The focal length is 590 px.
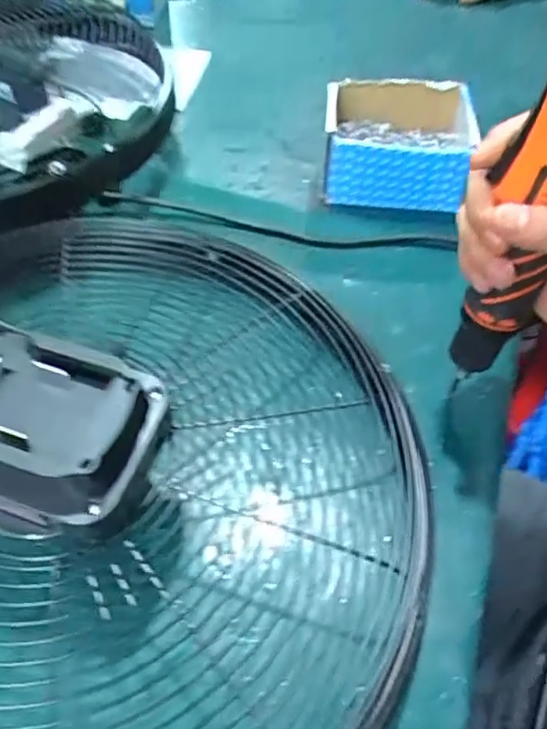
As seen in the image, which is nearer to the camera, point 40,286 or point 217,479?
point 217,479

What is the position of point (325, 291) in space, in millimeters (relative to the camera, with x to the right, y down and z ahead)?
(45, -62, 505)

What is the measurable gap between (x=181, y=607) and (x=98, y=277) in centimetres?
27.8

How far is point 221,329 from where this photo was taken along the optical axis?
48.5 centimetres

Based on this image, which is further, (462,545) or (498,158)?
(462,545)

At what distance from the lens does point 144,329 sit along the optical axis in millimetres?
476

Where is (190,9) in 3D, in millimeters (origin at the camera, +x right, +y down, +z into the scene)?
(-121, -520, 858)

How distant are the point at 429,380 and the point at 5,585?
1.044 feet

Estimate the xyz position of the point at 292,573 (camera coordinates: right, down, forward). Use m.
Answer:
(0.012, 0.133, 0.372)

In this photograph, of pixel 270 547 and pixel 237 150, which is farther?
pixel 237 150

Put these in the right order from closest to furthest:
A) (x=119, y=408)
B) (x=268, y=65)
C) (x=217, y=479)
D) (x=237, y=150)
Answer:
(x=119, y=408) → (x=217, y=479) → (x=237, y=150) → (x=268, y=65)

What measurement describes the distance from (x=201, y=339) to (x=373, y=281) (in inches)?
6.11

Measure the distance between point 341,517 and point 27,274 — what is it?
1.060 feet

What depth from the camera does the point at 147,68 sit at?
2.194 feet

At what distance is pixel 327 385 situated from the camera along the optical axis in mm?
451

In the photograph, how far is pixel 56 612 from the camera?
344 mm

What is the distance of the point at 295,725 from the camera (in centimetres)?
32.3

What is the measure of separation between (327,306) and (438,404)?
0.412 feet

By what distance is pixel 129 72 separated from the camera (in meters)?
0.681

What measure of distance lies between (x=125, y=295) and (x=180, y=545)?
0.704 ft

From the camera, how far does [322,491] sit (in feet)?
1.319

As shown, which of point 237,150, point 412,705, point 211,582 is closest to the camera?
point 412,705

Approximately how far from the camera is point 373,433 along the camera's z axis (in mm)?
427
